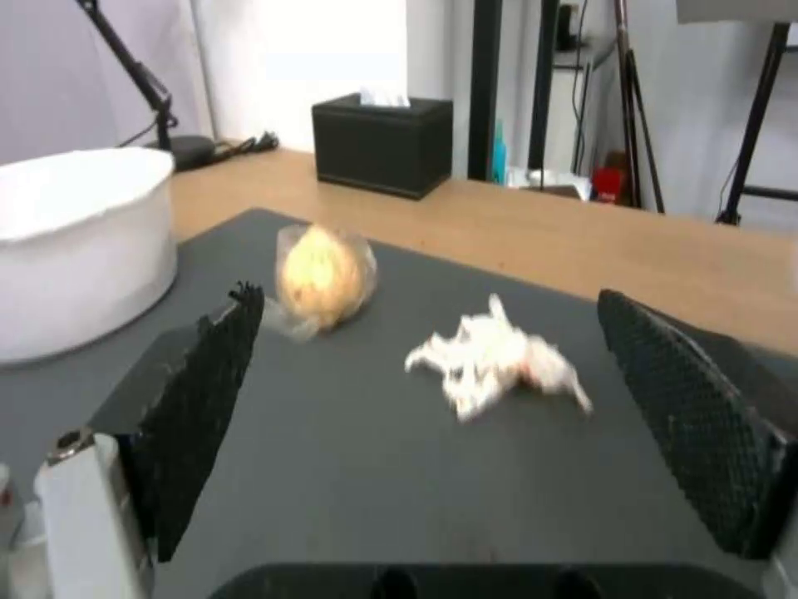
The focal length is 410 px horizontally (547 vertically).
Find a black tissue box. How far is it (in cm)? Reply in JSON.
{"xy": [378, 148], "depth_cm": 61.9}
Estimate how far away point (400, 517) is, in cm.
23.7
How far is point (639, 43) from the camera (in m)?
2.300
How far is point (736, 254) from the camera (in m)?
0.461
